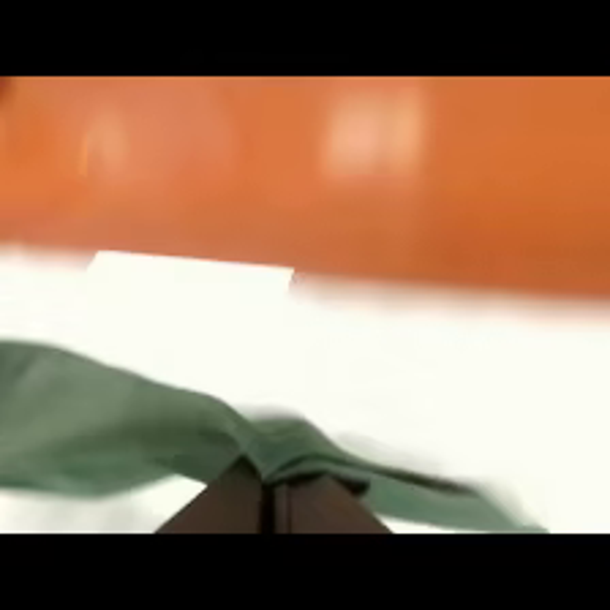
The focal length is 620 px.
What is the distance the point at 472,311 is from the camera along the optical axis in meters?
0.70

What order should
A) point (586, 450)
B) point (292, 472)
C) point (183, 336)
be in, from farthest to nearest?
point (183, 336) → point (586, 450) → point (292, 472)

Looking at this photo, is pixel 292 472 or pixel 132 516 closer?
pixel 292 472

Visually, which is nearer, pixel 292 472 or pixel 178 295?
pixel 292 472

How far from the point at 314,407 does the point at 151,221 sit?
35.7 cm

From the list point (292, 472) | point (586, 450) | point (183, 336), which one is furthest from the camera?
point (183, 336)

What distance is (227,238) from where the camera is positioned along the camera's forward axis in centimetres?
84.7

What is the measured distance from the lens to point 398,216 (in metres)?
0.77

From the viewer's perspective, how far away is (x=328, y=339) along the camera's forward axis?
0.74 meters

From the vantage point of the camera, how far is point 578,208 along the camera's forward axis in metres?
0.70

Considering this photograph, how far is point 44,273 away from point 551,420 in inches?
28.29

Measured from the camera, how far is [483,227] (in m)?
0.74

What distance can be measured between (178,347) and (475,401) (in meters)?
0.37

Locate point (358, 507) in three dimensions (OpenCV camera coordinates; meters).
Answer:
(0.021, 0.039, 0.143)

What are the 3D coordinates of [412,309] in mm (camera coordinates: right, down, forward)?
(171, -34, 721)

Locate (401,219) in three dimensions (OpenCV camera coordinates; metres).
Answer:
(0.169, -0.148, 0.770)

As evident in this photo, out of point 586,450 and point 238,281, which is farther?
point 238,281

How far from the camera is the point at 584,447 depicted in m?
0.60

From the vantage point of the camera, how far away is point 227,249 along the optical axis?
84.3 cm

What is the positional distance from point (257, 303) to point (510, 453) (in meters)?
0.35

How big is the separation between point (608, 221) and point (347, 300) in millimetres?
296

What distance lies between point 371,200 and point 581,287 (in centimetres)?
26.3

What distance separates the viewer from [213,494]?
15.0 cm
